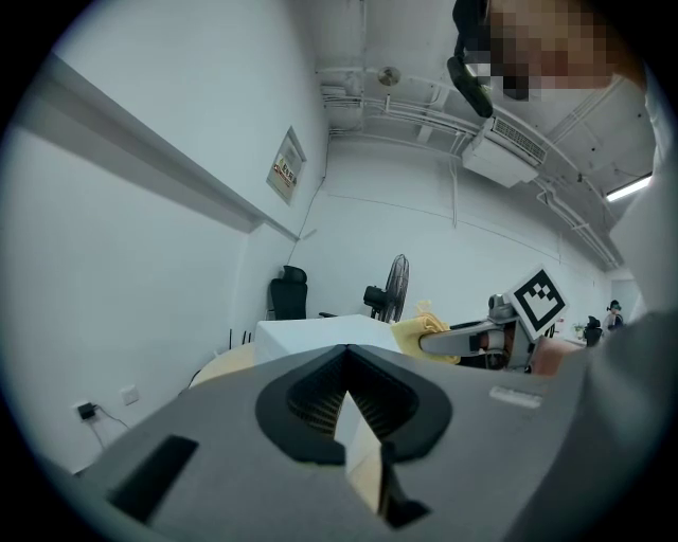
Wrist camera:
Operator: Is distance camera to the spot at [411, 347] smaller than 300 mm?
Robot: yes
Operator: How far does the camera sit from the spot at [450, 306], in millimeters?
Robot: 1616 mm.
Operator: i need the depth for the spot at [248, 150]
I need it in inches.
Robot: That's 28 in.
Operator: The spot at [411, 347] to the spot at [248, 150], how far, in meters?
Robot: Close to 1.13 m.
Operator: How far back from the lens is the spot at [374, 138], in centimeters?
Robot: Somewhere near 175 cm.
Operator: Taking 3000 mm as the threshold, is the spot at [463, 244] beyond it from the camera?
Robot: no
